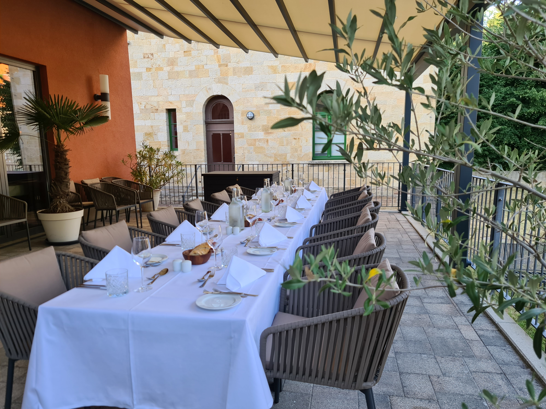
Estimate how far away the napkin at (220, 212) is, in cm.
324.8
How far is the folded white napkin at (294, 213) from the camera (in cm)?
330.2
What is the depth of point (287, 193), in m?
3.91
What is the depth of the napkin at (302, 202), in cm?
397.0
